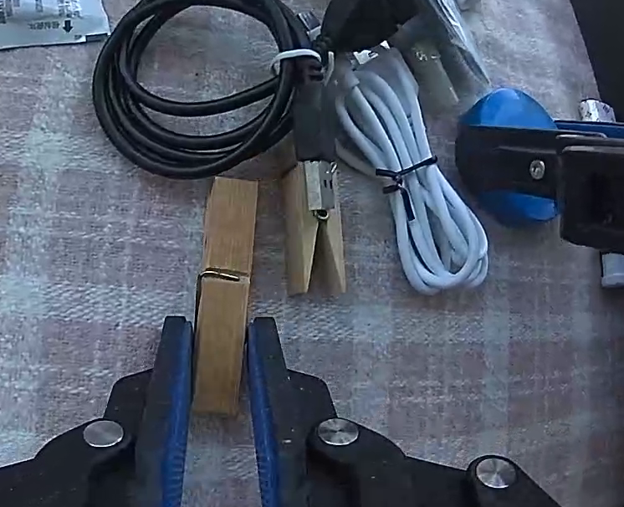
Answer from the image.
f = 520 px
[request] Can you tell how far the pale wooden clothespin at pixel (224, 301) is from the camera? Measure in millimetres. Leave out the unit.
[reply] 119
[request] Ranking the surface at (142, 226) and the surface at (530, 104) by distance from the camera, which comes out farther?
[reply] surface at (530, 104)
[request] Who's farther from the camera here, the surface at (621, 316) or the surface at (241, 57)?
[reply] surface at (621, 316)
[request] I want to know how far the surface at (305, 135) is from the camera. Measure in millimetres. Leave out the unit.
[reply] 120
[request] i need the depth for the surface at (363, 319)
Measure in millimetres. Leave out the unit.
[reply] 144
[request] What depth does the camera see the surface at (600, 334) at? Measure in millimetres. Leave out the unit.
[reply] 184
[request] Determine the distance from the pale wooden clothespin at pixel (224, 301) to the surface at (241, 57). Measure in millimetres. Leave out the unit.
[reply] 75
